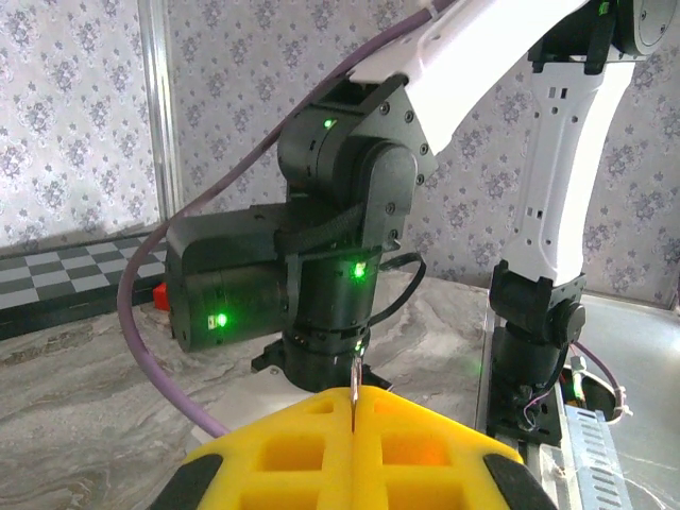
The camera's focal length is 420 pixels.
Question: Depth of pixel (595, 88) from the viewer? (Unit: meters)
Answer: Approx. 0.317 m.

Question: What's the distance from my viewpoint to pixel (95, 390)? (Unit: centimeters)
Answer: Approx. 42.6 cm.

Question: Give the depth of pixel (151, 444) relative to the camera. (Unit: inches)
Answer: Approx. 14.6 in.

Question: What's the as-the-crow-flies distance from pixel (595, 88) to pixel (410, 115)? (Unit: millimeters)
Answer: Approx. 190 mm.

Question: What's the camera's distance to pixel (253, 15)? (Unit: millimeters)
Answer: Approx. 782 mm.

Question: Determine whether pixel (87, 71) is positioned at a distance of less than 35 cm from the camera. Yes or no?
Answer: No.

